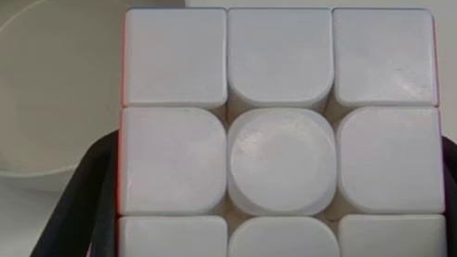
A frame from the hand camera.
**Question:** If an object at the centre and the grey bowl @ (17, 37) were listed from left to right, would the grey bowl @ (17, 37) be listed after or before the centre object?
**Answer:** Before.

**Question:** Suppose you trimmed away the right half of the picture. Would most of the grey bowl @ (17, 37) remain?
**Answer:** Yes.

